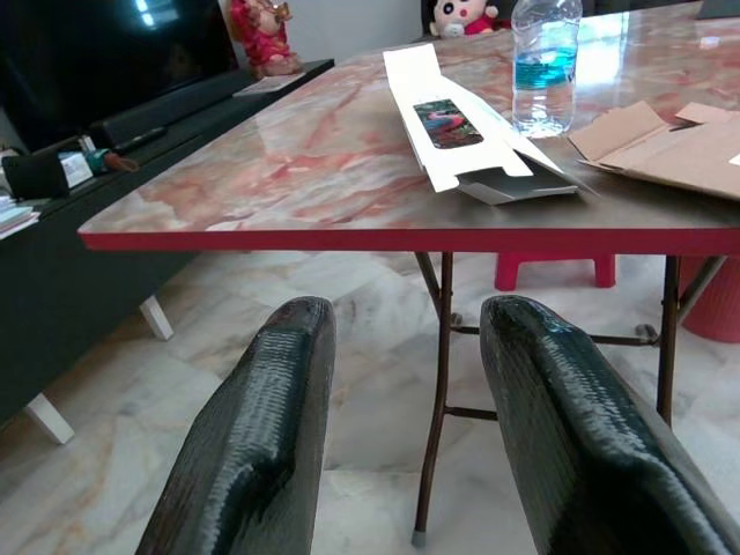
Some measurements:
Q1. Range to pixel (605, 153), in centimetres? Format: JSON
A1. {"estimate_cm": 35.3}

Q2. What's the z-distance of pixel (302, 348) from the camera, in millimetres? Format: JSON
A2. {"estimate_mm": 70}

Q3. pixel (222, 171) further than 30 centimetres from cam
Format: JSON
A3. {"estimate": true}

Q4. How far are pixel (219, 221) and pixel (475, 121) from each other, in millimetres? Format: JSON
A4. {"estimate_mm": 227}

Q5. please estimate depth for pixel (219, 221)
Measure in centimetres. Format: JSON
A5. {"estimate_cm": 40.1}

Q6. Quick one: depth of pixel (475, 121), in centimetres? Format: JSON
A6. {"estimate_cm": 37.4}

